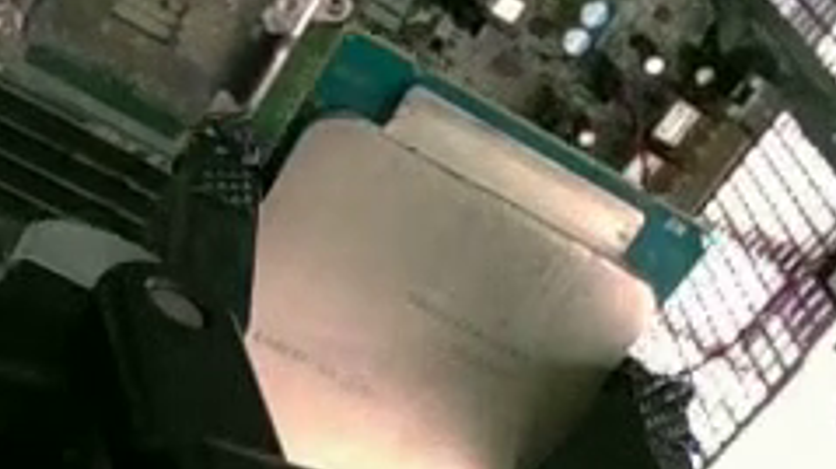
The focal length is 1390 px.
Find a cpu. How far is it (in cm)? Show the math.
Location: (445, 278)
Edge pixels: (266, 193), (578, 412)
Size in pixels = √((578 - 266)² + (412 - 193)²) = 381 px
Physical size ≈ 4.1 cm
Depth = focal length × physical size / size in pixels = 1390 × 4.1 / 381 = 15.0 cm
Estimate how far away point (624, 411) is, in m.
0.145
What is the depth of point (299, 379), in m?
0.145
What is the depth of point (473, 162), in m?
0.138
